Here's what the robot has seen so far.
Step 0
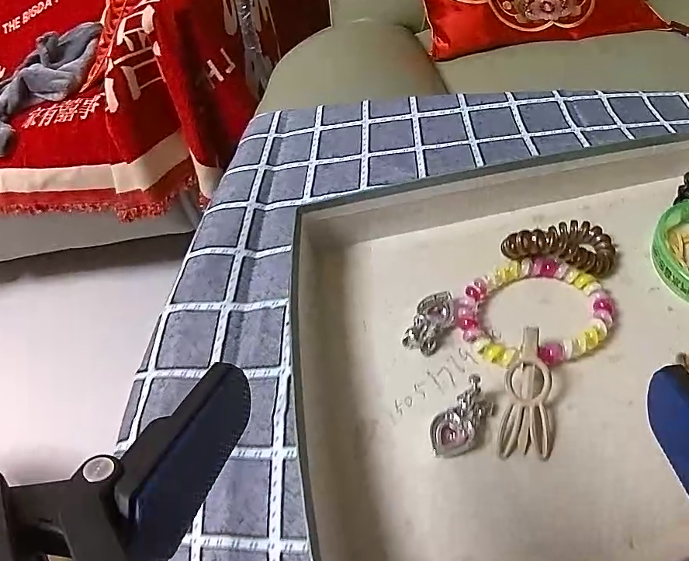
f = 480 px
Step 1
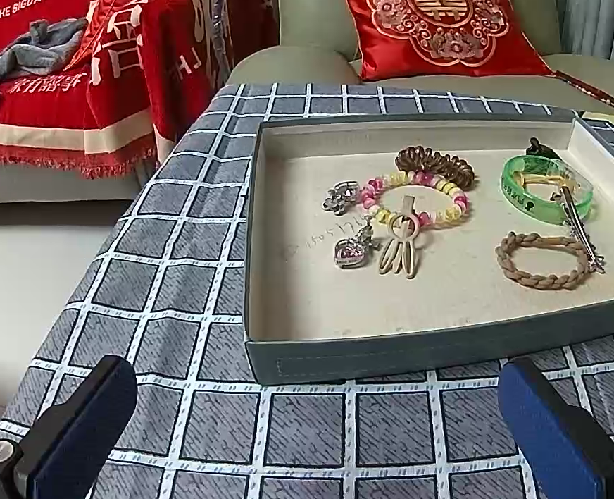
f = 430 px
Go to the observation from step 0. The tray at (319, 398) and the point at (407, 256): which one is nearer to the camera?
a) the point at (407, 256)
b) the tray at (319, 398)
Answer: b)
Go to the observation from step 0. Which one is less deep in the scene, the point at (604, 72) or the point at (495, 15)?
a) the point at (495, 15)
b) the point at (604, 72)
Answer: b)
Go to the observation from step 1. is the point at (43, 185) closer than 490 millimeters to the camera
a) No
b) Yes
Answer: a)
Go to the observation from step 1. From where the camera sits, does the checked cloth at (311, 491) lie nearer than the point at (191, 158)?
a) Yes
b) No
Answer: a)
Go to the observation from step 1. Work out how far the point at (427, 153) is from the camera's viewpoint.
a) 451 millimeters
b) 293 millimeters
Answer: b)
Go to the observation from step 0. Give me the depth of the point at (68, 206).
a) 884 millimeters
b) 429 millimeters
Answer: a)
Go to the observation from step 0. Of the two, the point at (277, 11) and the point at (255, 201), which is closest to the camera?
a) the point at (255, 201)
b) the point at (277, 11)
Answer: a)
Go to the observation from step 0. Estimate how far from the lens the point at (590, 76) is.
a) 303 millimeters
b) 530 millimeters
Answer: b)
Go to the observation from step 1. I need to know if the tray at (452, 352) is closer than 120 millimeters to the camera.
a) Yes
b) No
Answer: b)
